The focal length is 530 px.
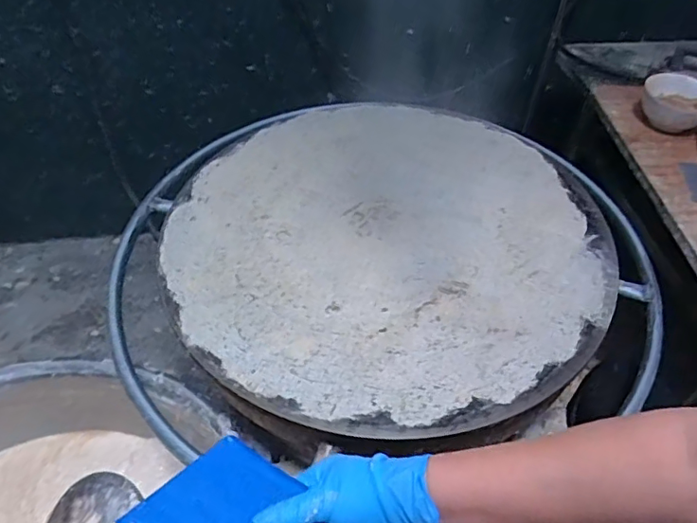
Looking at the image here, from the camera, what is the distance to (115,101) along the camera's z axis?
4.009 feet

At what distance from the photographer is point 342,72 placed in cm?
121.8

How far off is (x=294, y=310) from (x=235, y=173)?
268 mm

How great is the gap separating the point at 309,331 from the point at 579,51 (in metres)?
0.913

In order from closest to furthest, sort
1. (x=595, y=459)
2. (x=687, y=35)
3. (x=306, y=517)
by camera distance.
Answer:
(x=595, y=459) → (x=306, y=517) → (x=687, y=35)

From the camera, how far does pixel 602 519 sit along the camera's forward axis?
0.354m

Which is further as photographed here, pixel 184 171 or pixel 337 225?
pixel 184 171

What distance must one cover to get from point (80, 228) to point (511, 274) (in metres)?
1.290

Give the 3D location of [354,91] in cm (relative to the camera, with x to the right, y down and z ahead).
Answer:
(1.6, -40.2, 125.2)

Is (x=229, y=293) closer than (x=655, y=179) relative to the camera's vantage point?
Yes

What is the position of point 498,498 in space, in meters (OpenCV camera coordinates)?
(0.111, 0.175, 0.380)

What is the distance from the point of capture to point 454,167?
0.766m

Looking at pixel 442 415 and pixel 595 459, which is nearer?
pixel 595 459

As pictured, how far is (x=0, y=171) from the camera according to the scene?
1.347 meters

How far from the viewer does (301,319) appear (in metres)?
0.603

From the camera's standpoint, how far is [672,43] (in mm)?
1057

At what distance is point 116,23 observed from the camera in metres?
1.096

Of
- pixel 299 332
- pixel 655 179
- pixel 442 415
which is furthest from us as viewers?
pixel 655 179

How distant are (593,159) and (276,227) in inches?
32.85

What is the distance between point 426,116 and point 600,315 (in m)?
0.442

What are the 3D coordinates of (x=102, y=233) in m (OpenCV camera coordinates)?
(-0.685, -0.078, 1.546)

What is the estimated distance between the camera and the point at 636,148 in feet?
2.774

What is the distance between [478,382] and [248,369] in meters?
0.240
